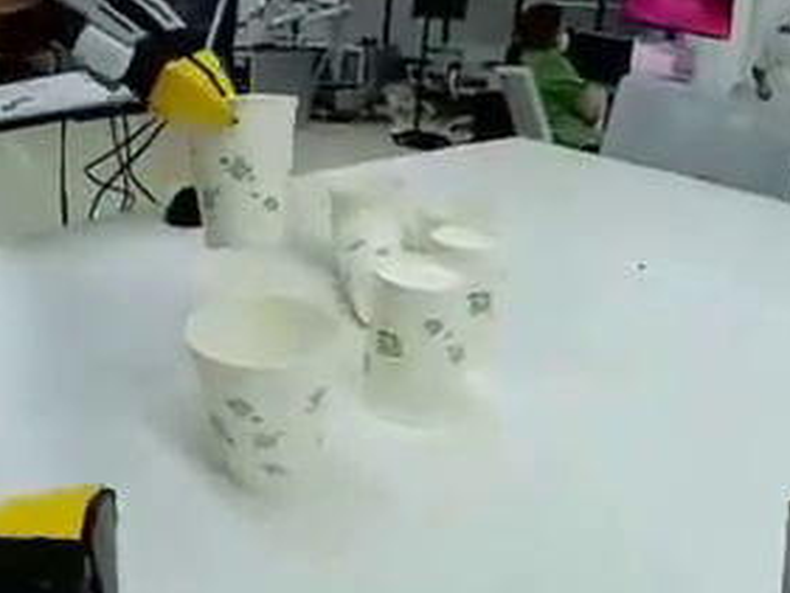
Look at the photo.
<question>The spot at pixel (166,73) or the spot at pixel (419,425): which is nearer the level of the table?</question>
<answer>the spot at pixel (419,425)</answer>
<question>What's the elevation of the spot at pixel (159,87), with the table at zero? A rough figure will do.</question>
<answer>approximately 189 millimetres</answer>
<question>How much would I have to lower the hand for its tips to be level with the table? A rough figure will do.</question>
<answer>approximately 132 millimetres</answer>
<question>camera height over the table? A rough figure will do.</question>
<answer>approximately 222 millimetres</answer>
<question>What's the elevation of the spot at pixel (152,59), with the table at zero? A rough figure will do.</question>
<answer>approximately 203 millimetres</answer>
